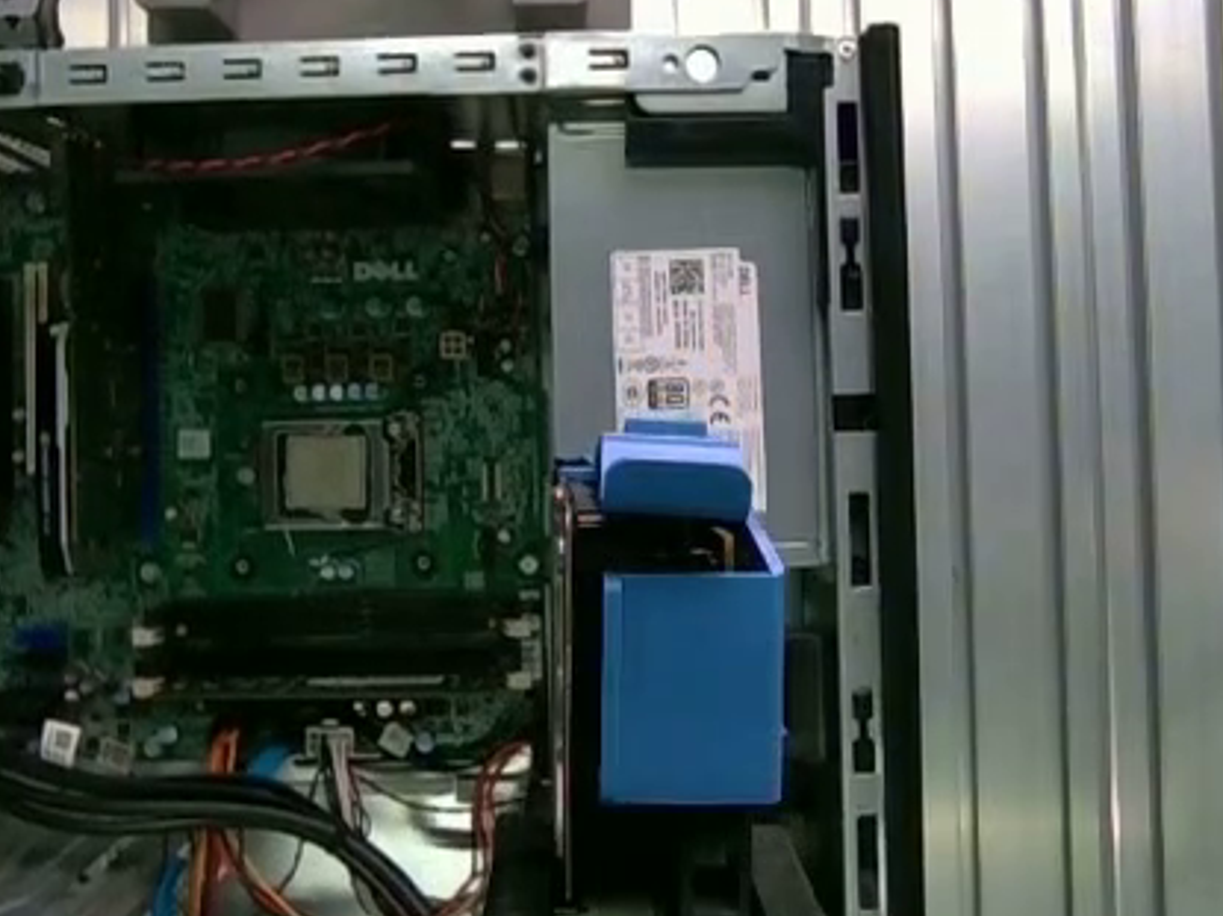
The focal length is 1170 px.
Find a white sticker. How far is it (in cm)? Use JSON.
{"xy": [685, 307], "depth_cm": 34.1}
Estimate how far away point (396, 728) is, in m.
0.465
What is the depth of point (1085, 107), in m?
0.503
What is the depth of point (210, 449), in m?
0.478
